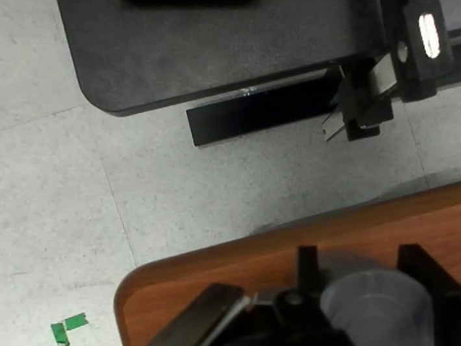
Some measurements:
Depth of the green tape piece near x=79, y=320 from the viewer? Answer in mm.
About 923 mm

